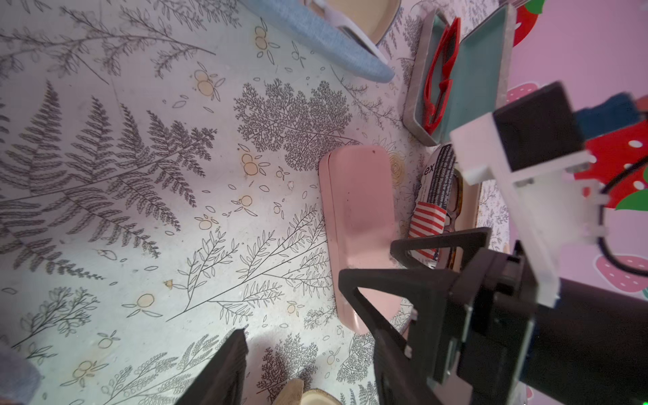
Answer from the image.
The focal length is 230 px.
**Question:** From the tips of the fingers, how far is it to the case near 361,224? Answer in a sentence.
**Answer:** The gap is 12.3 cm.

